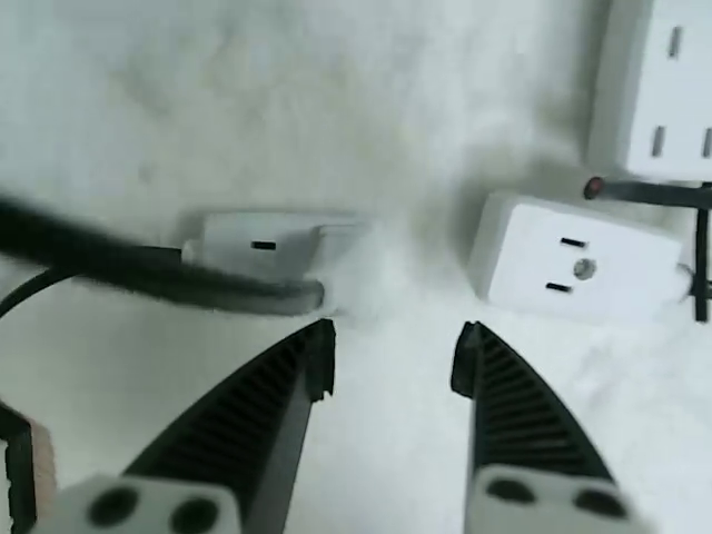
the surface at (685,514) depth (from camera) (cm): 17
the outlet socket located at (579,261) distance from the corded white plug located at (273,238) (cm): 9
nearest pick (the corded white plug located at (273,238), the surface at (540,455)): surface at (540,455)
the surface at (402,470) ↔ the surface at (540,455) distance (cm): 10
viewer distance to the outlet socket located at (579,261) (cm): 14
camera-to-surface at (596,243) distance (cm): 14
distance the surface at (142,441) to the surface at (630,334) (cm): 17
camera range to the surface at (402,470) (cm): 17
